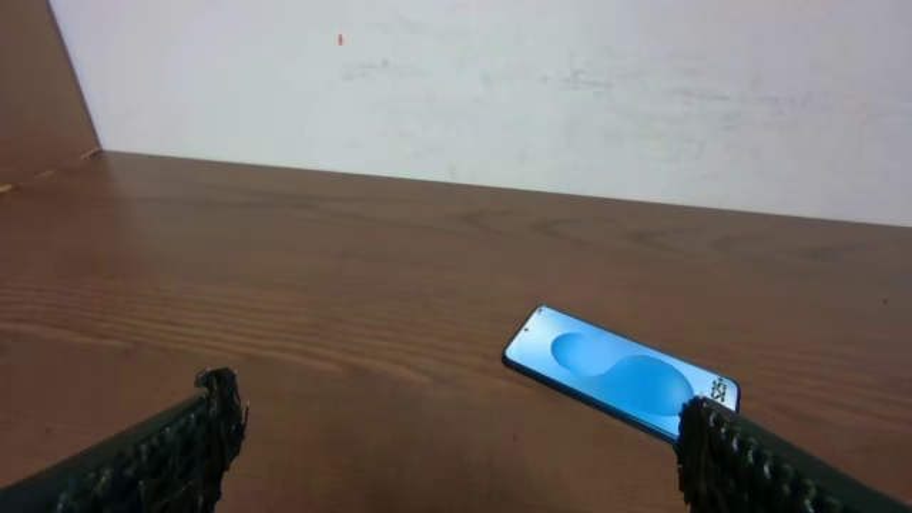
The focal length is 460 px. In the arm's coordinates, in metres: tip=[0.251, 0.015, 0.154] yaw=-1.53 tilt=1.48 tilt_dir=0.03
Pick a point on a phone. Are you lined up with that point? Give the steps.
Phone: at (613, 372)
Going straight down, the gripper lands: below the image
Error right in the image ≈ 0.122 m
Error up in the image ≈ 0.175 m
Image right, in the arm's axes = (cos(yaw), sin(yaw)) = (cos(-1.53), sin(-1.53)) = (0.041, -0.999)
Image up, in the arm's axes = (-sin(yaw), cos(yaw)) = (0.999, 0.041)
Move = error right × image right + error up × image up = 0.122 × (0.041, -0.999) + 0.175 × (0.999, 0.041) = (0.180, -0.115) m
New position = tip + move = (0.251, 0.015) + (0.180, -0.115) = (0.431, -0.100) m
Distance to move = √(0.180² + (-0.115)²) = 0.214 m
Lined up (within 0.02 m)? 0.214 ≥ 0.02, so no
